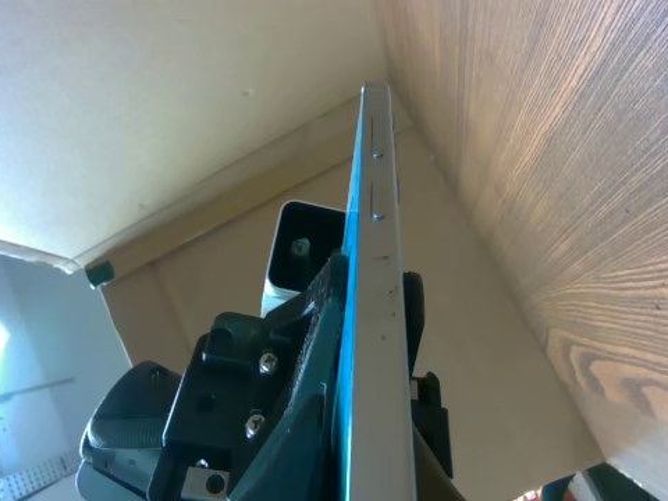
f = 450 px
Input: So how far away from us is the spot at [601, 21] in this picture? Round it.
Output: around 0.23 meters
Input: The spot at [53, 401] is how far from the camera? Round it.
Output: around 2.42 meters
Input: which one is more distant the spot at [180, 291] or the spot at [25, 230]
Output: the spot at [180, 291]
